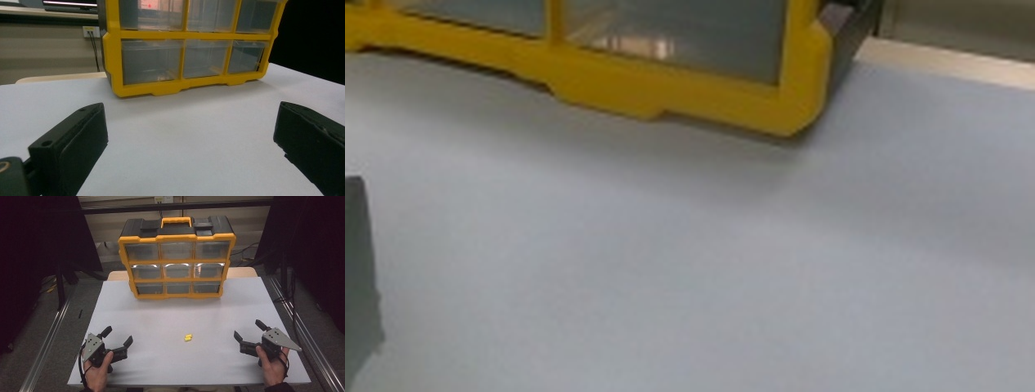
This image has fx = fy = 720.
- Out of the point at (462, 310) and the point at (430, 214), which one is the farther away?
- the point at (430, 214)
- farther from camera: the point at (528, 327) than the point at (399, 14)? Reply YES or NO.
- NO
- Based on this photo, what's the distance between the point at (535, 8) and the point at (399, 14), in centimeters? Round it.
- 9 centimetres
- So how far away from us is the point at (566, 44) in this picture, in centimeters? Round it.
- 35 centimetres
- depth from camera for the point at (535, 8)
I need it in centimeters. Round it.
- 35 centimetres
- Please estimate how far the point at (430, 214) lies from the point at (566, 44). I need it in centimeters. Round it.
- 12 centimetres
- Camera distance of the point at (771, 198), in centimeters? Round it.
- 29 centimetres
